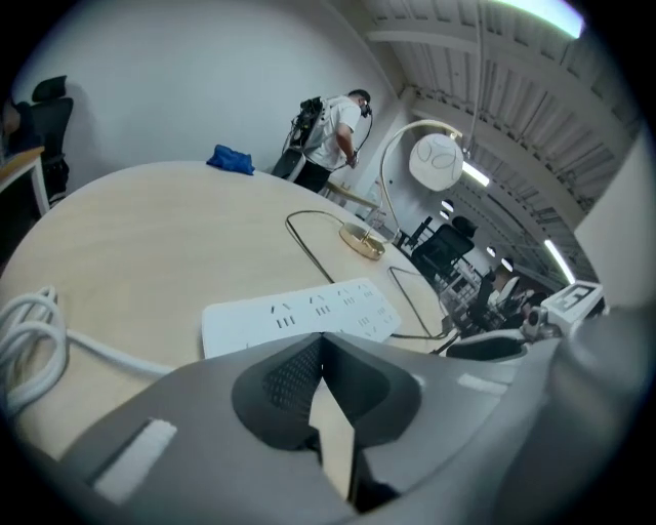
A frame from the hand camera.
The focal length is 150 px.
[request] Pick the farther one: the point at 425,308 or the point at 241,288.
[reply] Comparing how far the point at 425,308 and the point at 241,288 are from the camera, the farther is the point at 425,308.
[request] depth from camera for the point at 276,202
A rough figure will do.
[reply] The point at 276,202 sits 373 mm from the camera.
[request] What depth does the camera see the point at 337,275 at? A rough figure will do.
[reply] The range from the camera to the point at 337,275 is 255 mm.
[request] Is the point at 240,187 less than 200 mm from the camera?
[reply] nope
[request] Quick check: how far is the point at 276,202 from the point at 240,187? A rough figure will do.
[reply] Measured in 3D, the distance from the point at 276,202 to the point at 240,187 is 104 mm.
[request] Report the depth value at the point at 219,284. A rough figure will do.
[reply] The depth of the point at 219,284 is 137 mm.
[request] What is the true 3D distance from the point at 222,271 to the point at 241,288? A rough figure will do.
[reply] The distance of the point at 222,271 from the point at 241,288 is about 30 mm.
